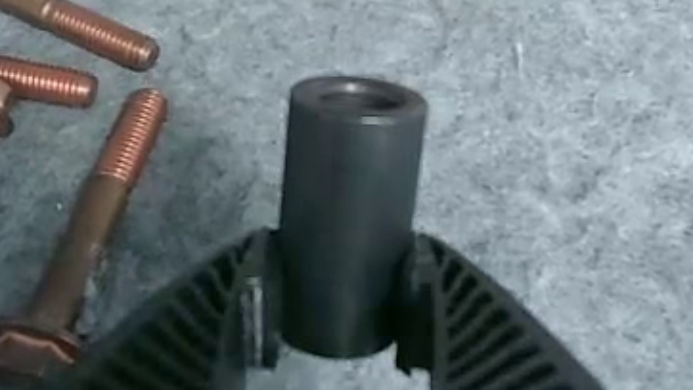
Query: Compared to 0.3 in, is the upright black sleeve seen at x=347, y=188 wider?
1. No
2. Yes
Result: 2.
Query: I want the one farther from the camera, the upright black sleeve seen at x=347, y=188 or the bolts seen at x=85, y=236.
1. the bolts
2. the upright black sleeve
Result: 1.
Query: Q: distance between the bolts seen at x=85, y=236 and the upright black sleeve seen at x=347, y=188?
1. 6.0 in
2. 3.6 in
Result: 2.
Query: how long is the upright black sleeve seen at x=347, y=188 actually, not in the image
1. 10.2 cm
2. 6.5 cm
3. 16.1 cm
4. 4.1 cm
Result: 4.
